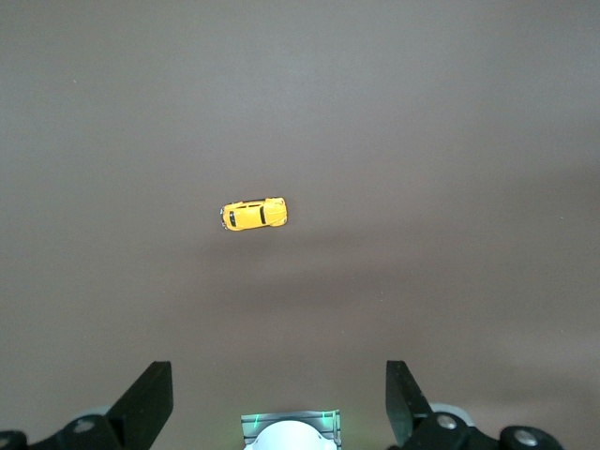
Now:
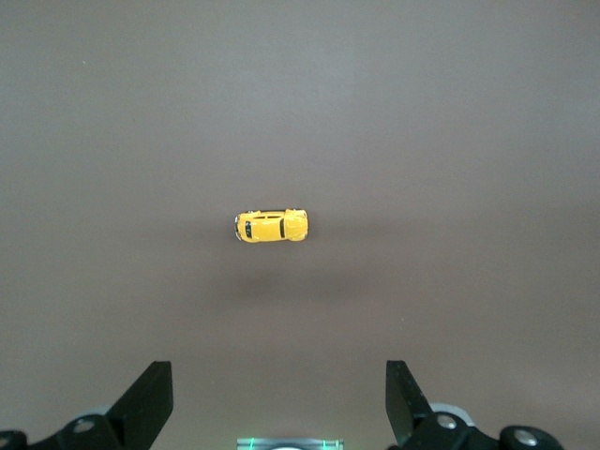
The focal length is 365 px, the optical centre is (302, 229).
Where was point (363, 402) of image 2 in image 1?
[354, 373]
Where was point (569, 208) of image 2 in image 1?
[525, 177]
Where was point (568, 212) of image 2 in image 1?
[525, 180]
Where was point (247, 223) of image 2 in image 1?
[231, 213]
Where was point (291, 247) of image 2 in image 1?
[272, 233]
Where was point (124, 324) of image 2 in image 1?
[128, 316]
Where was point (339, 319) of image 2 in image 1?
[324, 296]
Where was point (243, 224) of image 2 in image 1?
[227, 215]
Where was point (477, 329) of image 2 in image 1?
[453, 296]
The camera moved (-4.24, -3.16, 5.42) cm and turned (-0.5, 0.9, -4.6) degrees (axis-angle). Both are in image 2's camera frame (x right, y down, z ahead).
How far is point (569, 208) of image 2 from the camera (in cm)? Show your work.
Same point in image 1: (525, 177)
Lens distortion: small
With the camera's turn undone = (525, 177) rotated by (0.5, -0.9, 4.6) degrees = (521, 192)
Parallax in x = 521 − 569 = -48 px
Pixels from centre = 521 − 302 = 219 px
Depth = (focal length × move right − pixels from centre × move ahead) ÷ parallax = (365 × (-4.24) − 219 × 5.42) ÷ (-48) = (-1547.6 − 1186.98) ÷ (-48) = -2734.58 ÷ (-48) = 57.0 cm
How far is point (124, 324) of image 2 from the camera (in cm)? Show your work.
Same point in image 1: (128, 316)
Lens distortion: small
With the camera's turn undone = (128, 316) rotated by (0.5, -0.9, 4.6) degrees = (115, 299)
Parallax in y = 299 − 324 = -25 px
Pixels from centre = 299 − 229 = 70 px
Depth = (focal length × move down − pixels from centre × move ahead) ÷ parallax = (365 × (-3.16) − 70 × 5.42) ÷ (-25) = (-1153.4 − 379.4) ÷ (-25) = -1532.8 ÷ (-25) = 61.3 cm
